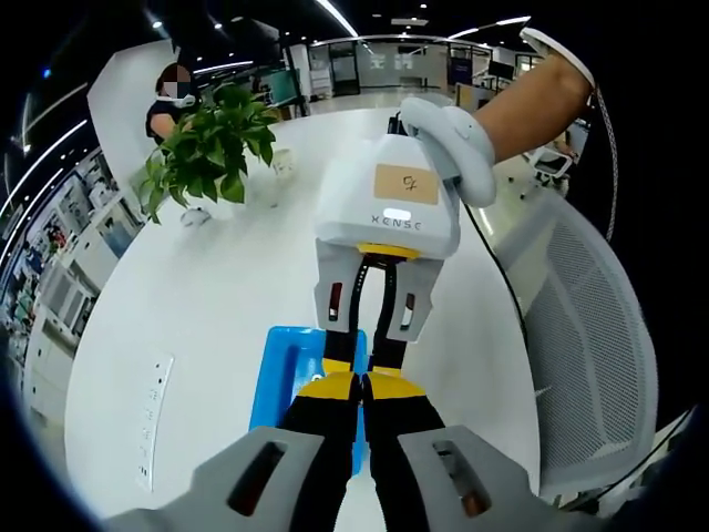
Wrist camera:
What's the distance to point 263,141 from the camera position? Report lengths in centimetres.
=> 43.0
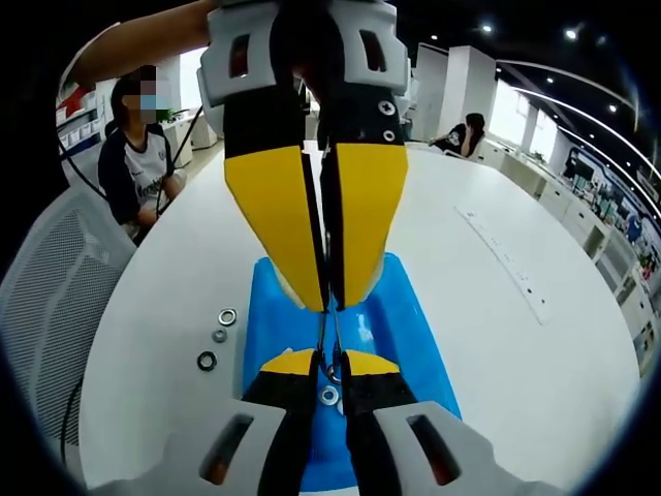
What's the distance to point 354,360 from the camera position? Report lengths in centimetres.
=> 9.1
